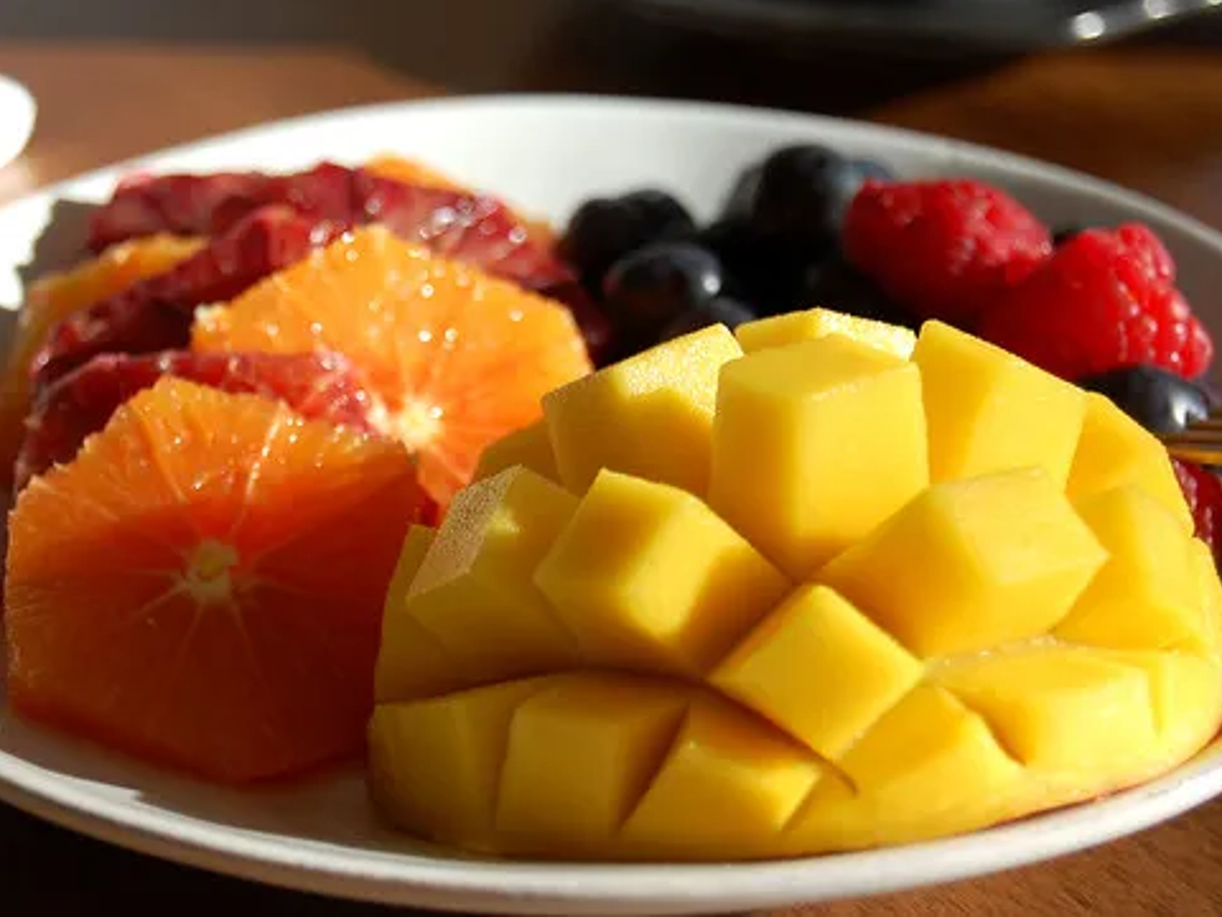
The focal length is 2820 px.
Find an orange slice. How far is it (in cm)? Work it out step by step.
Position in the image: (210, 582)
Edge pixels: (11, 683), (413, 480)
Apparent size = √((413 − 11)² + (683 − 480)²) = 450 px
Real size ≈ 5.2 cm
Depth = focal length × real size ÷ apparent size = 2820 × 5.2 ÷ 450 = 32.6 cm
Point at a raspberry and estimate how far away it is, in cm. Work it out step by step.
Position in the image: (1101, 309)
Edge pixels: (986, 309), (1192, 312)
Apparent size = √((1192 − 986)² + (312 − 309)²) = 206 px
Real size ≈ 2.7 cm
Depth = focal length × real size ÷ apparent size = 2820 × 2.7 ÷ 206 = 37.0 cm
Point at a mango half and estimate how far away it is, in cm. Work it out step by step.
Position in the image: (798, 610)
Edge pixels: (378, 671), (1202, 548)
Apparent size = √((1202 − 378)² + (671 − 548)²) = 833 px
Real size ≈ 8.6 cm
Depth = focal length × real size ÷ apparent size = 2820 × 8.6 ÷ 833 = 29.1 cm
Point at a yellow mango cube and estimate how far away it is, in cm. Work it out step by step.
Position in the image: (973, 564)
Edge pixels: (821, 579), (1095, 538)
Apparent size = √((1095 − 821)² + (579 − 538)²) = 277 px
Real size ≈ 2.8 cm
Depth = focal length × real size ÷ apparent size = 2820 × 2.8 ÷ 277 = 28.5 cm
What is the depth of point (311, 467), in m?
0.332
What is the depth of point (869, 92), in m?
0.534
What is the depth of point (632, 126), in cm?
45.1
